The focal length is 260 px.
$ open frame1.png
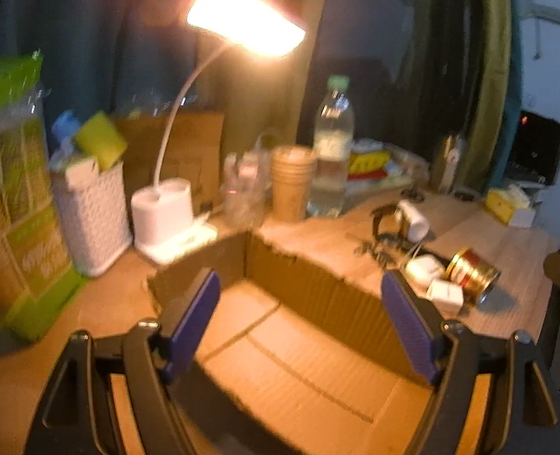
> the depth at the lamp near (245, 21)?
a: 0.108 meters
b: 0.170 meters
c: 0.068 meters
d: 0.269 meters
b
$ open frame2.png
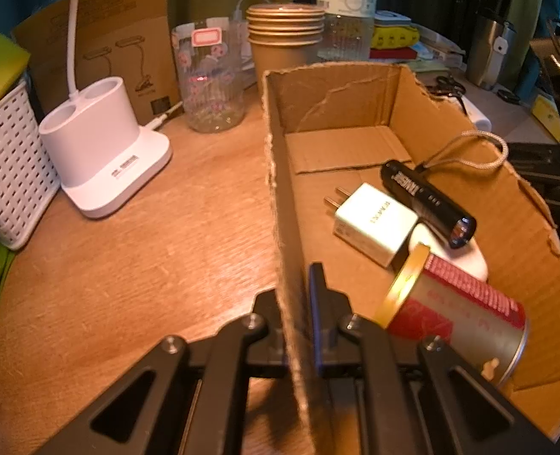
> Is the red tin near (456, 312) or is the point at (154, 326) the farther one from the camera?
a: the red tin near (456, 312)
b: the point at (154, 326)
b
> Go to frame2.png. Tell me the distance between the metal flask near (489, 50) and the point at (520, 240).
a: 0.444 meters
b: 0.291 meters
a
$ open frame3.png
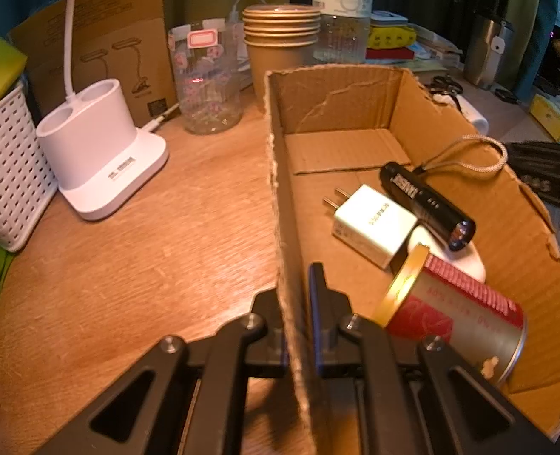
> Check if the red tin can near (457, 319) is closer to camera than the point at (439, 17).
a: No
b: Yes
b
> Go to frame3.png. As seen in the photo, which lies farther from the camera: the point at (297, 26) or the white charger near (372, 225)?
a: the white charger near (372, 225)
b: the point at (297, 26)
b
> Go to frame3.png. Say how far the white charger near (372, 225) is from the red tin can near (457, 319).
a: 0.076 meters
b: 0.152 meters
a
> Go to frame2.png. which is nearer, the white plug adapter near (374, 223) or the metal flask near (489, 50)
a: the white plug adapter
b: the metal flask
a
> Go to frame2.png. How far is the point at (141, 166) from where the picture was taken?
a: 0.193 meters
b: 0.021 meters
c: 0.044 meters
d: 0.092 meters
a
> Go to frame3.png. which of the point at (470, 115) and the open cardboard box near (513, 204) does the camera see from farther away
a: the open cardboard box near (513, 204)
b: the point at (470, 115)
b
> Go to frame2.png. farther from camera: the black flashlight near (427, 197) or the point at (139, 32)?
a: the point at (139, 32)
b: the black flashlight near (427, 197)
a
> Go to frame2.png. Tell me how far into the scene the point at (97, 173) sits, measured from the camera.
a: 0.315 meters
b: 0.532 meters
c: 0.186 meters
c
